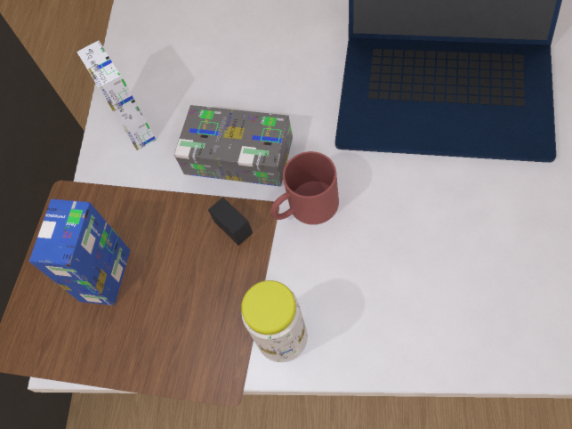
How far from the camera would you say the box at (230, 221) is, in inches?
Close to 38.2 inches.
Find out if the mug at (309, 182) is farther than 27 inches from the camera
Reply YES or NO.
YES.
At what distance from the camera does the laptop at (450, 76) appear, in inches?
42.8 inches from the camera.
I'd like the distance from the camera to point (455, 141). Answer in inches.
The camera is 40.4 inches from point (455, 141).
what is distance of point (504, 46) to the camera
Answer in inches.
That's 43.5 inches.
